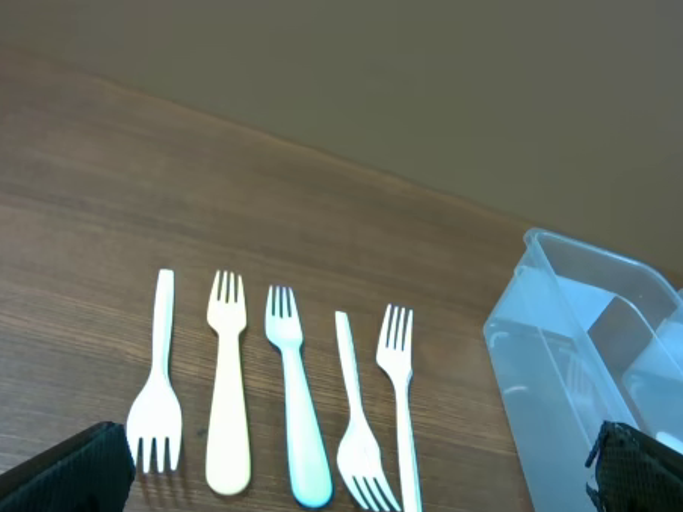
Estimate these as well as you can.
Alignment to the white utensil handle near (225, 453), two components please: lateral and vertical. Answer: 2.9 in to the left / 4.9 in down
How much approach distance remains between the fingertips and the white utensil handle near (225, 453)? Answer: Roughly 4.6 in
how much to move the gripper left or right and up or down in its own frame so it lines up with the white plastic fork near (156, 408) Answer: 4.4 in to the left / 4.2 in down
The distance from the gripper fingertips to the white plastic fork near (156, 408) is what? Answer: Roughly 7.9 in
